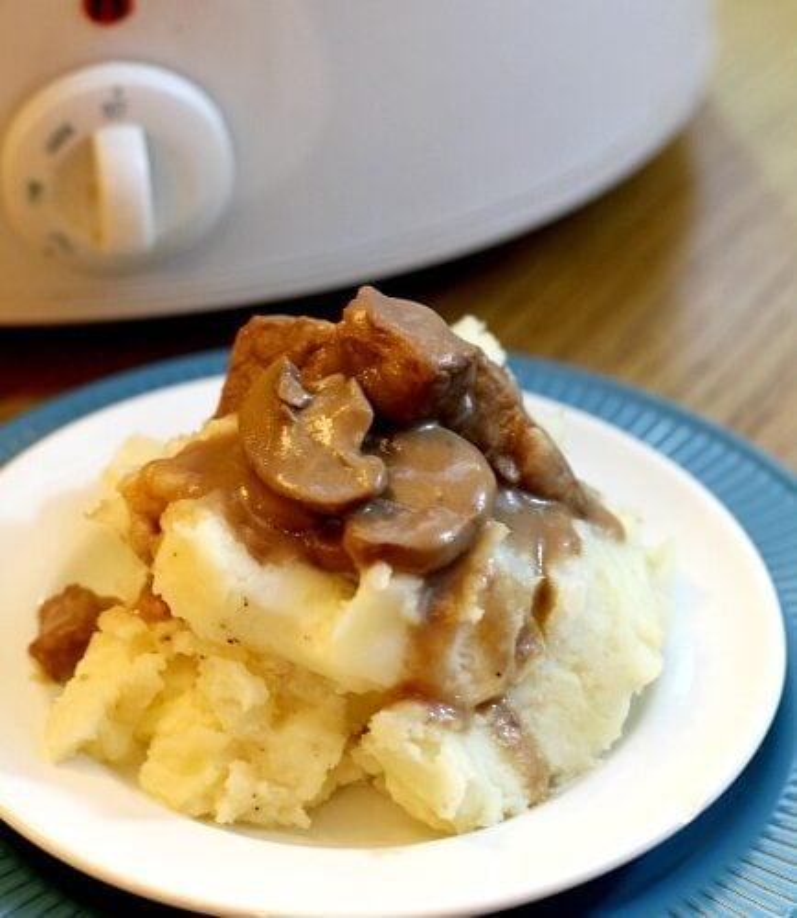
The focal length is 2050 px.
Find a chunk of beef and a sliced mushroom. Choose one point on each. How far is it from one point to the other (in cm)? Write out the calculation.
Chunk of beef: at (515, 437), depth: about 49.6 cm
Sliced mushroom: at (311, 439), depth: about 47.2 cm
Difference in the image plane: about 4.8 cm
Depth difference = 49.6 - 47.2 = 2.4 cm
Distance = sqrt(difference in the image plane^2 + depth difference^2) = sqrt(4.8^2 + 2.4^2) = 5.4 cm
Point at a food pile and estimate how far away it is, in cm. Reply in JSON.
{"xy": [357, 590], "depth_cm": 46.4}
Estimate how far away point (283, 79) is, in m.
0.60
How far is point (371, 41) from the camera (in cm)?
60.8
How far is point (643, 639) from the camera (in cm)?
49.9
